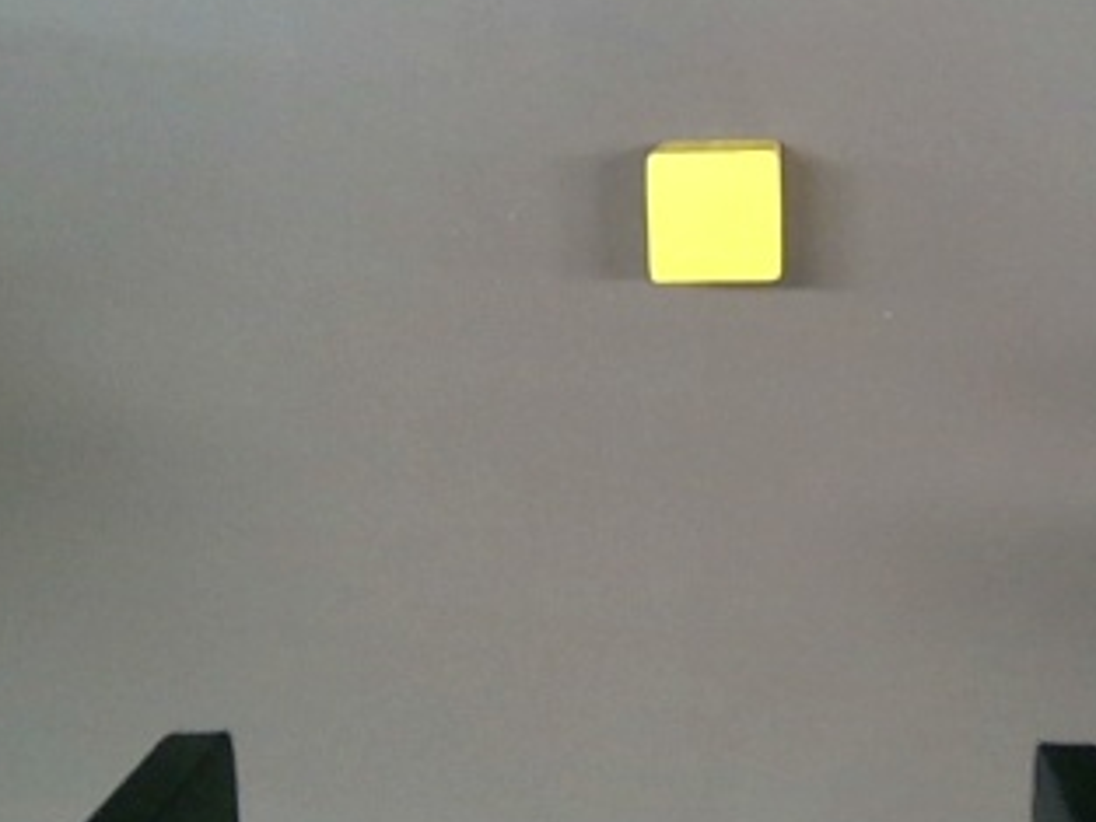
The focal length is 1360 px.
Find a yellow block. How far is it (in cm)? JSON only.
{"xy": [716, 190], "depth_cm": 50.6}
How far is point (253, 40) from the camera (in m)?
0.553
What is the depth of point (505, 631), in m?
0.597
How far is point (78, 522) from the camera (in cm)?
59.7
